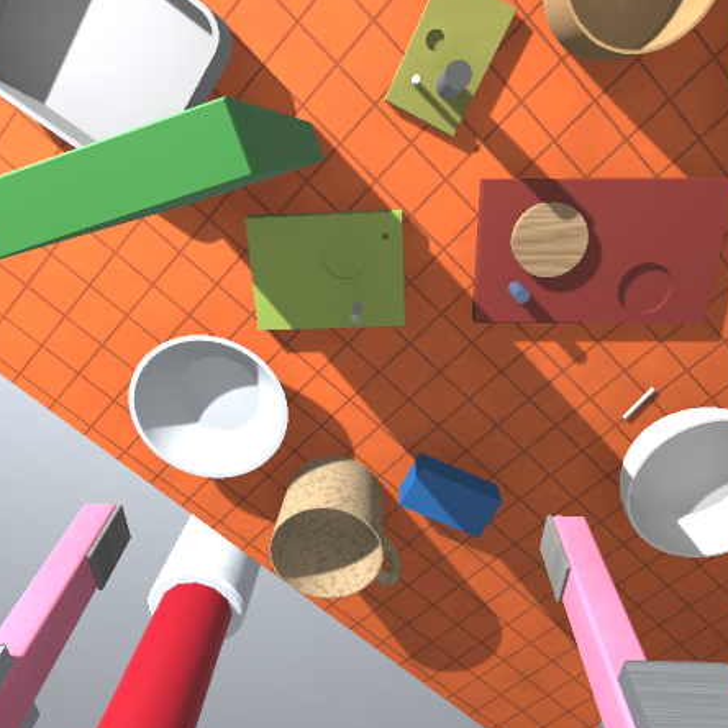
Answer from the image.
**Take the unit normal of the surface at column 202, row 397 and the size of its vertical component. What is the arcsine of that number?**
90°

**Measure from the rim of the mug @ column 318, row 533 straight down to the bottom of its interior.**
68 mm

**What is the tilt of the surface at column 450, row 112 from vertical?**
90°

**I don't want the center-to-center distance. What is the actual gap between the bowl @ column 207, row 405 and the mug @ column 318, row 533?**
33 mm

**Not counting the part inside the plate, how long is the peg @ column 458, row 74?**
60 mm

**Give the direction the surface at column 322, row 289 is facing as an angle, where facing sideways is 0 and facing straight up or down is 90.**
90°

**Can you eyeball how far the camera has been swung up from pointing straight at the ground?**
22°

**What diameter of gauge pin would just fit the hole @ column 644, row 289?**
39 mm

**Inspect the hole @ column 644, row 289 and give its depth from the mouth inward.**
4 mm

